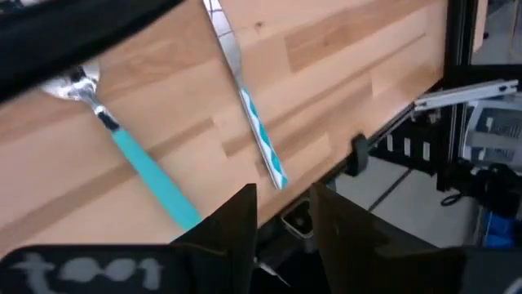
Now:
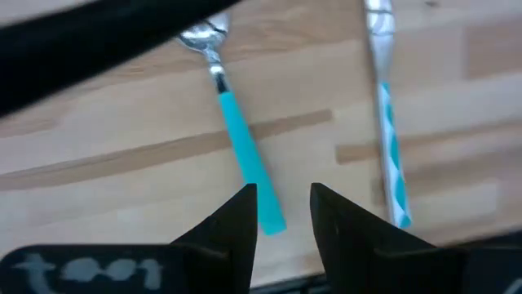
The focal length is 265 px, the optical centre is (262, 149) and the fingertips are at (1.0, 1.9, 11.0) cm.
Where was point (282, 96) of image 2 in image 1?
[168, 118]
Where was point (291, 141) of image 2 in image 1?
[186, 152]
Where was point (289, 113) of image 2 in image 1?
[177, 129]
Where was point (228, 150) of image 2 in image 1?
[136, 178]
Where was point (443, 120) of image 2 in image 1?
[287, 103]
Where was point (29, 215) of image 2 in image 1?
out of view
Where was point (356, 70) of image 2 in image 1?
[220, 82]
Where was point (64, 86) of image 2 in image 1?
out of view
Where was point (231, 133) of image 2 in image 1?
[133, 162]
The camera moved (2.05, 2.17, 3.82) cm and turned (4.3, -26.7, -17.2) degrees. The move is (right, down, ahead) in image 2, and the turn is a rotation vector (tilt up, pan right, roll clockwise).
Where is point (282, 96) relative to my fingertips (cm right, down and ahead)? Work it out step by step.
In image 1: (168, 118)
Lens distortion: small
Without the rotation = (168, 118) rotated by (-4.3, 26.7, 17.2) degrees = (303, 132)
Disparity in y = 132 - 96 = 36 px
Pixels from centre = 132 - 149 = -17 px
Depth = (focal length × move down - pixels from centre × move ahead) / disparity = (265 × 2.17 - (-17) × 3.82) / 36 = (575.05 - (-64.94)) / 36 = 639.99 / 36 = 17.8 cm
Right of the camera = (x - centre x) × depth / focal length = (282 - 262) × 17.8 / 265 = 1.3 cm
Down from the camera = (y - centre y) × depth / focal length = (96 - 149) × 17.8 / 265 = -3.6 cm
Offset = (right, down, depth) - fingertips = (1.3, -3.6, 17.8) - (1.0, 1.9, 11.0) = (0.3, -5.5, 6.8) cm
Would closing now pinch that exact spot? no
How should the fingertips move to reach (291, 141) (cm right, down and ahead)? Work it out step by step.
In image 1: (186, 152)
Lens distortion: small
Without the rotation = (186, 152) rotated by (-4.3, 26.7, 17.2) degrees = (310, 168)
Disparity in y = 168 - 141 = 27 px
Pixels from centre = 168 - 149 = 19 px
Depth = (focal length × move down - pixels from centre × move ahead) / disparity = (265 × 2.17 - 19 × 3.82) / 27 = (575.05 - 72.58) / 27 = 502.47 / 27 = 18.6 cm
Right of the camera = (x - centre x) × depth / focal length = (291 - 262) × 18.6 / 265 = 2.0 cm
Down from the camera = (y - centre y) × depth / focal length = (141 - 149) × 18.6 / 265 = -0.6 cm
Offset = (right, down, depth) - fingertips = (2.0, -0.6, 18.6) - (1.0, 1.9, 11.0) = (1.0, -2.5, 7.6) cm
Would closing now pinch that exact spot? no
